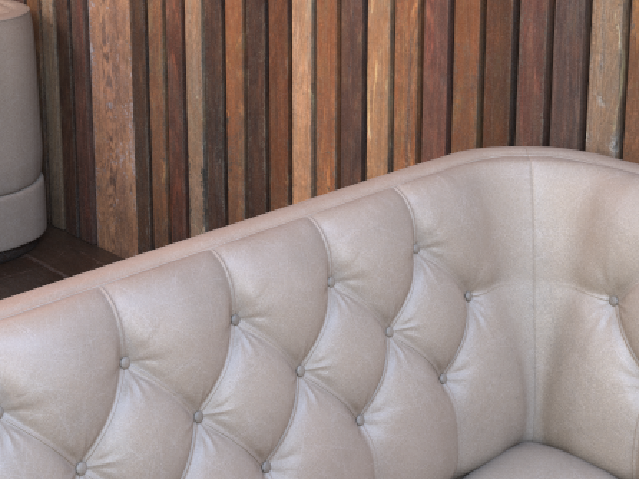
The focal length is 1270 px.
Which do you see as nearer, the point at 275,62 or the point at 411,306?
the point at 411,306

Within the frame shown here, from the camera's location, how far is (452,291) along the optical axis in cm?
260

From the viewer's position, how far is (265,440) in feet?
7.51

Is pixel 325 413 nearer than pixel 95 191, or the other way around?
pixel 325 413

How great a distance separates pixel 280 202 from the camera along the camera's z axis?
3.72 metres

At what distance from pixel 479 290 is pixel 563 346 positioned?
21 centimetres

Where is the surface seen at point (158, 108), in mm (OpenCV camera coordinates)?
(-517, -417, 4044)

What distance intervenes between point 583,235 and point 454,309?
328 mm

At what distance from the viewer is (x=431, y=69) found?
3.16 m

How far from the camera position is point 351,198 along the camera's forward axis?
8.27 ft

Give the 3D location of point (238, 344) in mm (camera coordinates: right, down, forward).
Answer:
(-143, 181, 2263)

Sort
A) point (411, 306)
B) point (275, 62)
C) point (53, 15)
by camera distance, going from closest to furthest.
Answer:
point (411, 306) → point (275, 62) → point (53, 15)

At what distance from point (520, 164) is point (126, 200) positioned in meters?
1.91

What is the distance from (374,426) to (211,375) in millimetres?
421

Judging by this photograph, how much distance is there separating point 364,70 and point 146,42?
966 mm

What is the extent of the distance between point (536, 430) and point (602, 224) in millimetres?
474

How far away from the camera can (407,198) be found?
2583 millimetres

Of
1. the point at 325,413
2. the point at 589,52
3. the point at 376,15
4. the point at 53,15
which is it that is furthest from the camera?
the point at 53,15

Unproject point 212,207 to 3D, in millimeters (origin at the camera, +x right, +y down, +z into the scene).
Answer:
(-332, -100, 3965)

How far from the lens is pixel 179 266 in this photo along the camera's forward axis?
7.24 ft

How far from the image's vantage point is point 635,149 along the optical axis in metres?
2.81

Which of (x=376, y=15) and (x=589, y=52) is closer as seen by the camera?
(x=589, y=52)

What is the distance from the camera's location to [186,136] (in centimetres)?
399
